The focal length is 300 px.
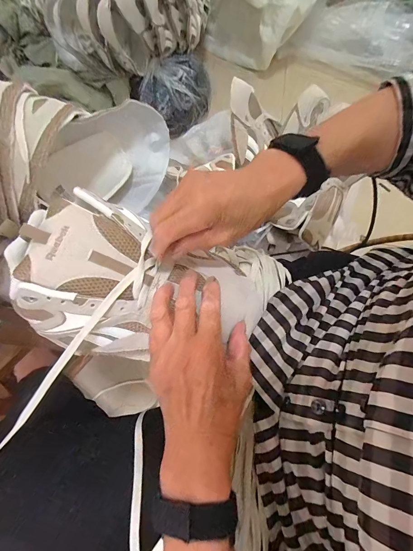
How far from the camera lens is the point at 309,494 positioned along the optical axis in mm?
241

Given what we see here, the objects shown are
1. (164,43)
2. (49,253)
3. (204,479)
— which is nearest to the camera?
(204,479)

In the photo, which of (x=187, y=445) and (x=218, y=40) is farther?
(x=218, y=40)

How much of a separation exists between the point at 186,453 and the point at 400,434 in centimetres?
14.3

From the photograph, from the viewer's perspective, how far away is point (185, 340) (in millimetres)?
237

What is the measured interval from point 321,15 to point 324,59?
0.116 m

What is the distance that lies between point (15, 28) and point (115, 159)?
0.910m

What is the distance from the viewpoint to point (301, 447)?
25.2cm

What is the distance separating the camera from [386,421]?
0.168 metres

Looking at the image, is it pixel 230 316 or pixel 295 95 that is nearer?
pixel 230 316

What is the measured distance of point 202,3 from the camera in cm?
82.8

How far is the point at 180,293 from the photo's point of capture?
266 millimetres

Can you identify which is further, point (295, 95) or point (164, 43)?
point (295, 95)

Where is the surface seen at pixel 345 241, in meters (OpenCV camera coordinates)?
(0.389, -0.096, 0.826)

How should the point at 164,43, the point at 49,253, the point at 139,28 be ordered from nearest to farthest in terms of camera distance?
1. the point at 49,253
2. the point at 139,28
3. the point at 164,43

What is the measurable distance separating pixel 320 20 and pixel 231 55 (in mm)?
290

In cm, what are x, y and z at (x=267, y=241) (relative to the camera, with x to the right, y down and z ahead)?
(12.7, -7.1, 61.4)

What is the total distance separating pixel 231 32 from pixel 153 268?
1092 millimetres

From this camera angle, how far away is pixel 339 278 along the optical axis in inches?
12.26

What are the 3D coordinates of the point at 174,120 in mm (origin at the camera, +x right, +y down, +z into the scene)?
(-99, -472, 899)

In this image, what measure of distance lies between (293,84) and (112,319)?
3.626 ft

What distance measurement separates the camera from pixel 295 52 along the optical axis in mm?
990

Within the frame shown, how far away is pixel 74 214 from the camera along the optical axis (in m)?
0.277
